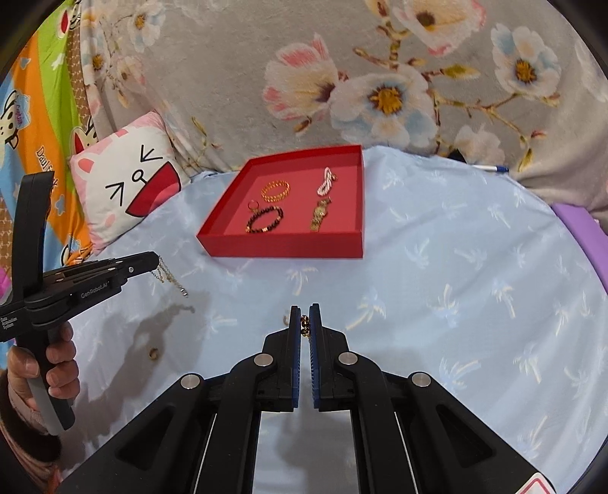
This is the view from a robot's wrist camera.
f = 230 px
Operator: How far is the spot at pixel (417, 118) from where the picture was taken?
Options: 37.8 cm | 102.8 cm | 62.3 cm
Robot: 37.8 cm
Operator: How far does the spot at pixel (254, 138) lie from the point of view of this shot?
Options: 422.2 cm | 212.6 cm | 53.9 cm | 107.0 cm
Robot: 53.9 cm
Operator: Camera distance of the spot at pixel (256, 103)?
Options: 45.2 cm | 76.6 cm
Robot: 45.2 cm
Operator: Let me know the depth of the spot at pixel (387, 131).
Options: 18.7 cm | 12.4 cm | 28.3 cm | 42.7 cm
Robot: 42.7 cm
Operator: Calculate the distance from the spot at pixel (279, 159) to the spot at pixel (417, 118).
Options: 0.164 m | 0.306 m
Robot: 0.306 m
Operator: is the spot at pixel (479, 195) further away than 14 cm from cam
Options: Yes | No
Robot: Yes
